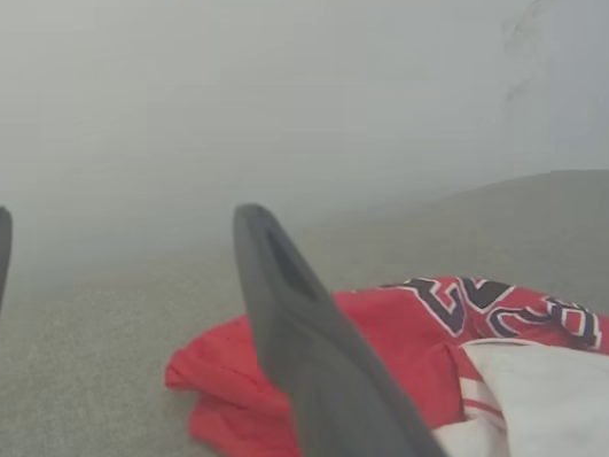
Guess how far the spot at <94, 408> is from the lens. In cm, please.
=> 30.2
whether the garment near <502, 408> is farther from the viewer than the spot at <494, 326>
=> no
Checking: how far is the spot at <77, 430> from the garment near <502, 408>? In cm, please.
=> 20.6
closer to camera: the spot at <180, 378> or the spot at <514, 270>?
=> spot at <180, 378>
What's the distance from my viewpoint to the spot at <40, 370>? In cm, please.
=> 32.0
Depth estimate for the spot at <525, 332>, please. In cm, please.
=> 36.0
